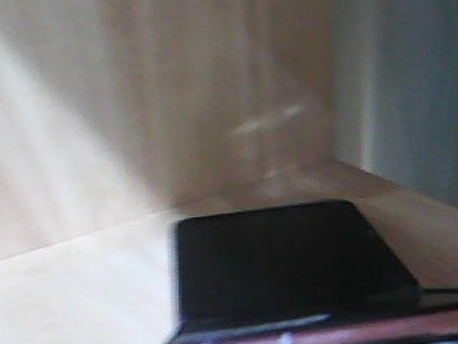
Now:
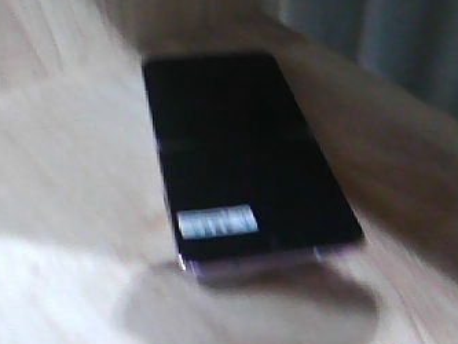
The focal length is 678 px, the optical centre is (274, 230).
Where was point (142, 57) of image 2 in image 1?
[175, 215]
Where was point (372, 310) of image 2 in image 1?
out of view
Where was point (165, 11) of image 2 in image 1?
[207, 159]
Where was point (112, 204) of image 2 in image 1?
out of view
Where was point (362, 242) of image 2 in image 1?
out of view
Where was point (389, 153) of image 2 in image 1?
out of view
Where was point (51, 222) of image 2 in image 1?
out of view
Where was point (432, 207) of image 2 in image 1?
out of view
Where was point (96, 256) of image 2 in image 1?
out of view
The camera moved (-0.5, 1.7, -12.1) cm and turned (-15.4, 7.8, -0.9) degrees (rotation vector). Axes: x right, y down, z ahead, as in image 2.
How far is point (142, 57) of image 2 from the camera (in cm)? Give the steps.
Match in image 1: (175, 215)
Lens distortion: small
With the camera's turn undone = (175, 215) rotated by (15.4, -7.8, 0.9) degrees = (73, 21)
Shift in x = 73 − 142 = -69 px
Pixels from centre = 73 − 274 = -201 px
Depth = (focal length × move right − pixels from centre × move ahead) ÷ shift = (678 × (-0.5) − (-201) × (-12.1)) ÷ (-69) = (-339 − 2432.1) ÷ (-69) = -2771.1 ÷ (-69) = 40.2 cm
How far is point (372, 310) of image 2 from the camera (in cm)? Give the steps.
Match in image 1: out of view, so can't triangulate
Depth ≈ 26.6 cm
